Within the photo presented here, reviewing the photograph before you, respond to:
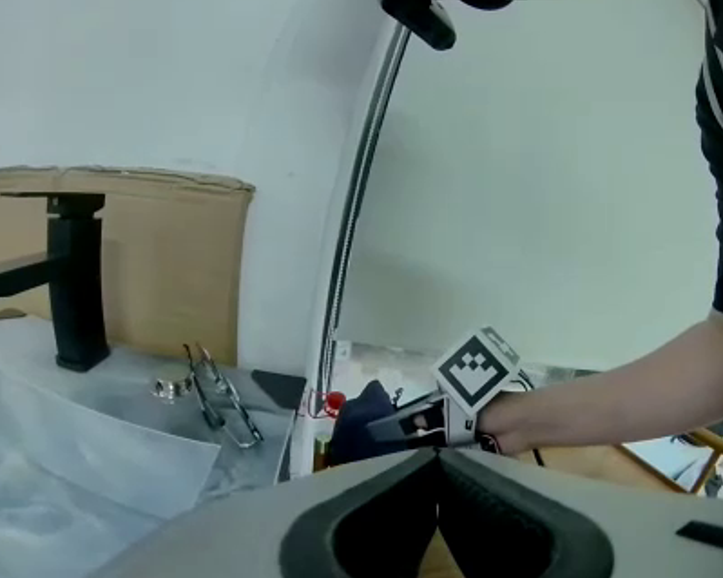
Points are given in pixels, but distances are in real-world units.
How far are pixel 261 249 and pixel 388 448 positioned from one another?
274 millimetres

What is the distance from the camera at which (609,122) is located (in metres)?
0.502

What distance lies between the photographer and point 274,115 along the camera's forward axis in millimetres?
291

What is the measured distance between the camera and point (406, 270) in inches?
21.69

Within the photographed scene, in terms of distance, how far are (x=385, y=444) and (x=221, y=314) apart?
0.243 metres

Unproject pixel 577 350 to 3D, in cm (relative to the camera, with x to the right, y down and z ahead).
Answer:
(61.8, 17.3, 62.1)

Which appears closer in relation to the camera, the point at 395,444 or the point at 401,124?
the point at 395,444

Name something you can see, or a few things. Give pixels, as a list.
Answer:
- black tap [67, 281]

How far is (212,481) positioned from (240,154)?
31.0 centimetres

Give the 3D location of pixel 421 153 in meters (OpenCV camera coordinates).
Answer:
(0.107, -0.271, 0.510)

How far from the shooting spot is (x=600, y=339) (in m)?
0.622

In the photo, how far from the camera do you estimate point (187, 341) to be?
0.316 meters

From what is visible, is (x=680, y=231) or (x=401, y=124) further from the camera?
(x=680, y=231)

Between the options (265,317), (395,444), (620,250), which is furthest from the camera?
(620,250)

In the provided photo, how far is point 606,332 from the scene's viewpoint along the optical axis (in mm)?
619

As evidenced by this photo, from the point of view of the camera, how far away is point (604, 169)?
526 mm

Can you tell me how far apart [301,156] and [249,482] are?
0.308m

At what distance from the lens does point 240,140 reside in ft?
0.967
